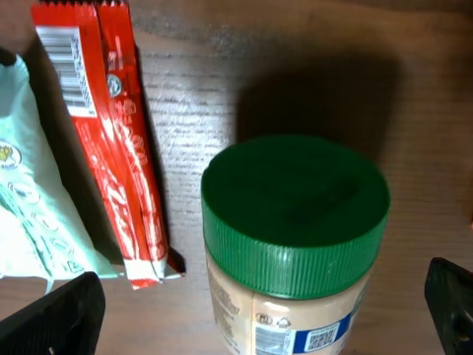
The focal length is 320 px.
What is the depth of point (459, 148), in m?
0.143
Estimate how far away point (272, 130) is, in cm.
14.1
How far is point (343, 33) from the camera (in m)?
0.117
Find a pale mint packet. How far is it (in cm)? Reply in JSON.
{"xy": [15, 232], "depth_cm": 15.4}
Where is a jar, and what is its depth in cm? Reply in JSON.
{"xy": [297, 198], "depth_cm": 10.5}
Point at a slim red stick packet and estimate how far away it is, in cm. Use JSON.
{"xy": [85, 30], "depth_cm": 11.2}
